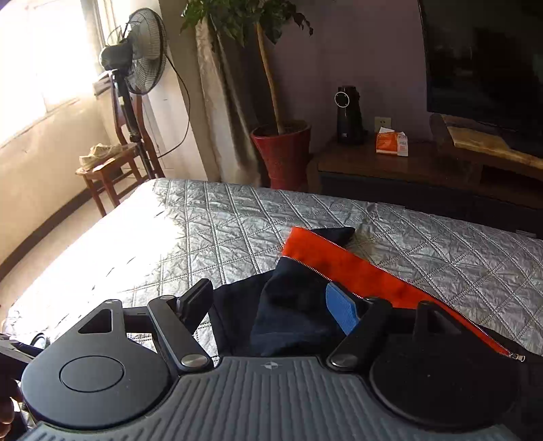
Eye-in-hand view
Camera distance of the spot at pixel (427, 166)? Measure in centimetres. Estimated at 76.0 cm.
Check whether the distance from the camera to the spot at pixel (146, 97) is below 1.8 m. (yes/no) yes
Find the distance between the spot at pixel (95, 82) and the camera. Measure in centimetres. About 147.3 cm from the camera.
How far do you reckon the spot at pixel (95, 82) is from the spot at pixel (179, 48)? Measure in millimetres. approx 1301 mm
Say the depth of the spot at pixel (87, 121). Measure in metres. It's 1.725 m away.
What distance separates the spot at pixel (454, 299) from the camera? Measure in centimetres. Roughly 25.0 cm.
